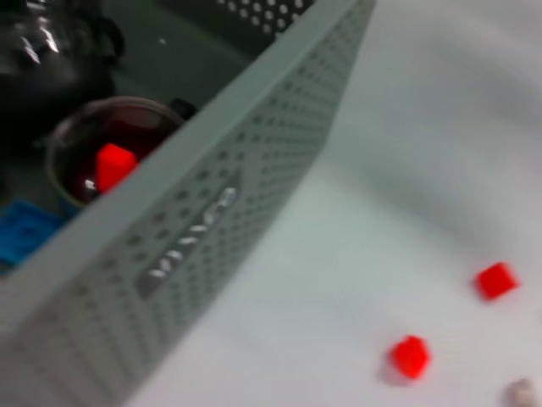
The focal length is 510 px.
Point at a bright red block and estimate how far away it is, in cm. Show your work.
Location: (497, 280)
Edge pixels: (479, 290), (513, 271)
Apparent size = sqrt((513 - 479)**2 + (290 - 271)**2) = 39 px
Actual size ~ 2.1 cm
Distance = focal length * actual size / apparent size = 510 * 2.1 / 39 = 27.5 cm
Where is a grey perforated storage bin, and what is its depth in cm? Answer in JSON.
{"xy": [98, 305], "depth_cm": 15.2}
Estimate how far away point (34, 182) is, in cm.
30.0
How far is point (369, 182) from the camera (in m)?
0.328
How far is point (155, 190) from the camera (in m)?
0.145
